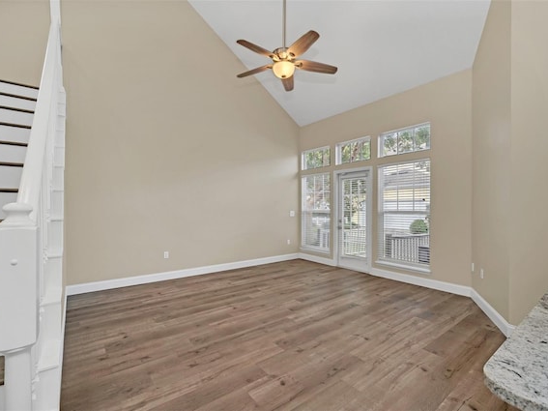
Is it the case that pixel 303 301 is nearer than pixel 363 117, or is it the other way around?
pixel 303 301

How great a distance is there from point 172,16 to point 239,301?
205 inches

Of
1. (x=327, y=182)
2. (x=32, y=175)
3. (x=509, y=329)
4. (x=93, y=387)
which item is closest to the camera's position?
(x=32, y=175)

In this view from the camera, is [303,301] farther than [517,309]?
Yes

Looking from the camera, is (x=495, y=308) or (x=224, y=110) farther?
(x=224, y=110)

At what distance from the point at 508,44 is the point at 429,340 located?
322cm

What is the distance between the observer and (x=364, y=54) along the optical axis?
14.7 ft

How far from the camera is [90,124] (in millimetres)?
4268

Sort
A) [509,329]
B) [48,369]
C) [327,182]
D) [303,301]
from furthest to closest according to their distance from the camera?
1. [327,182]
2. [303,301]
3. [509,329]
4. [48,369]

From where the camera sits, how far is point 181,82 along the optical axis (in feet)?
16.8

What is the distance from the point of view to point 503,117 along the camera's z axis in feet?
9.40

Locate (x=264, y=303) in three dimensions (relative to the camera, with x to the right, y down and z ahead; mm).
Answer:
(-132, 1368, 3730)

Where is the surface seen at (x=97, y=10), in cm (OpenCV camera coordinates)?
(-283, -313, 435)

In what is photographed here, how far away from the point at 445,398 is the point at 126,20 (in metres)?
6.44

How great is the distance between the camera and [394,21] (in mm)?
3813

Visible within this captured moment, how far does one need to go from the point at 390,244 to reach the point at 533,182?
2.49 metres

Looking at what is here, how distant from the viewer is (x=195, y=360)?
2396 mm

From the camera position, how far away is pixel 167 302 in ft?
12.5

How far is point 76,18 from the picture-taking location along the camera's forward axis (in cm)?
420

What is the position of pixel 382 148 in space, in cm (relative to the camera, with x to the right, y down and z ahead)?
(210, -110, 510)

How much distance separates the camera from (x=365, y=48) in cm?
438

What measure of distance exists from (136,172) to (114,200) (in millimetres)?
587

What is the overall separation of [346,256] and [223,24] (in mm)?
5344
